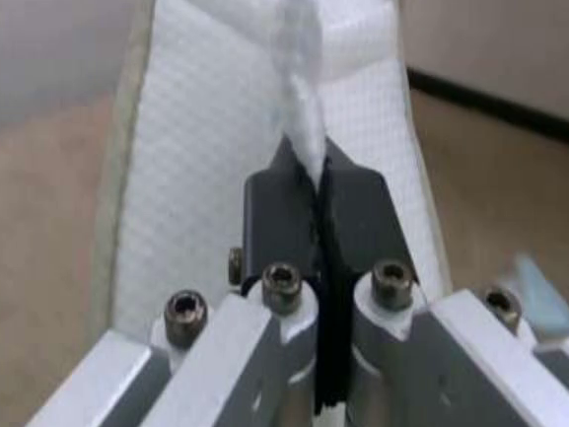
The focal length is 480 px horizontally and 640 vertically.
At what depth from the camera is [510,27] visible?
1321 millimetres

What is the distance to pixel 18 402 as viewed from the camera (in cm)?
55.6

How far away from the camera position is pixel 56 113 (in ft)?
3.744

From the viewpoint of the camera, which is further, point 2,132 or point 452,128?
point 452,128

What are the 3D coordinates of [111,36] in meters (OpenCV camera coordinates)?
(-0.629, -0.479, 1.657)

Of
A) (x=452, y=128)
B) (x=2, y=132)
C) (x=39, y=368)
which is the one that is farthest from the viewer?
(x=452, y=128)

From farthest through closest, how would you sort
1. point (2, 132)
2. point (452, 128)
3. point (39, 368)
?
point (452, 128) → point (2, 132) → point (39, 368)

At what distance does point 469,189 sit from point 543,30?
1.667 ft

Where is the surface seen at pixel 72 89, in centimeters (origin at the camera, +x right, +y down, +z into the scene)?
(-58.9, -25.7, 126.6)

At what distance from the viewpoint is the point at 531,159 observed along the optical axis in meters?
1.204

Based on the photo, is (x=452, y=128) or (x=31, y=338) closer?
(x=31, y=338)

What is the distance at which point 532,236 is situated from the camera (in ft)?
3.047

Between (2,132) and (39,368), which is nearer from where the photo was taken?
(39,368)

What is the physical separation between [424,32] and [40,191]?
1.126 m

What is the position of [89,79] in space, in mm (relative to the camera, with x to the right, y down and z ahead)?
(-568, -290, 1328)

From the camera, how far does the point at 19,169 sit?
929 millimetres

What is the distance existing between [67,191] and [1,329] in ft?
0.990

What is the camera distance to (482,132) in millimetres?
1301

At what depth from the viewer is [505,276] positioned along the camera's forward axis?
82.8 centimetres

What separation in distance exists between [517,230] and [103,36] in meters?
1.396

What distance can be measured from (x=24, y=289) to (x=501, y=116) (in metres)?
1.252

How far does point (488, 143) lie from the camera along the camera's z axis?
1247mm

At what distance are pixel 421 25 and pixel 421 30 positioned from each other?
0.011 meters
